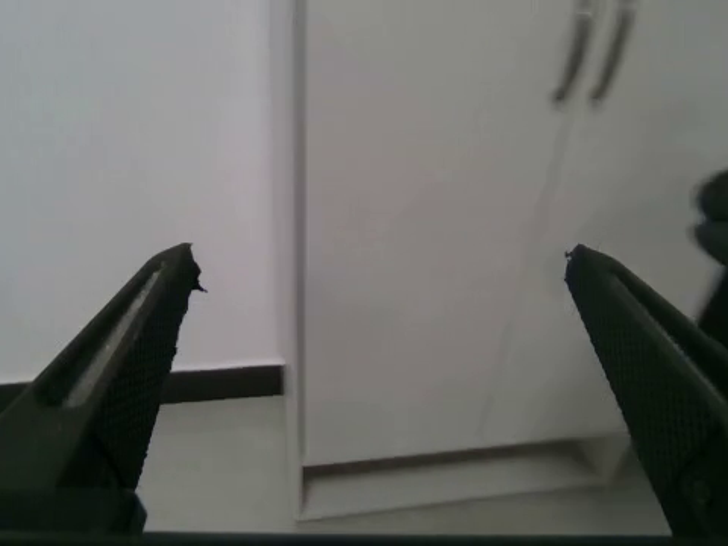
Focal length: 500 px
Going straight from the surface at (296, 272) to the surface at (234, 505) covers 40.0 cm.
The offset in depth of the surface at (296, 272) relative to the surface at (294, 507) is -21.0 cm.
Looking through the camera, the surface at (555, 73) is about 41.7 cm away.
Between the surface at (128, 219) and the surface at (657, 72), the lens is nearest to the surface at (657, 72).
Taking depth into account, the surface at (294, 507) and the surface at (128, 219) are 45.2 cm apart.
